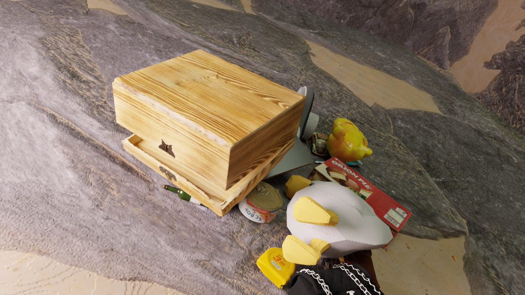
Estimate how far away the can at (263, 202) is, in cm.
77.0
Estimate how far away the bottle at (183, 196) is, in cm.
71.9
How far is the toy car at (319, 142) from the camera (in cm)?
109.5
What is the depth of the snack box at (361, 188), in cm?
90.6
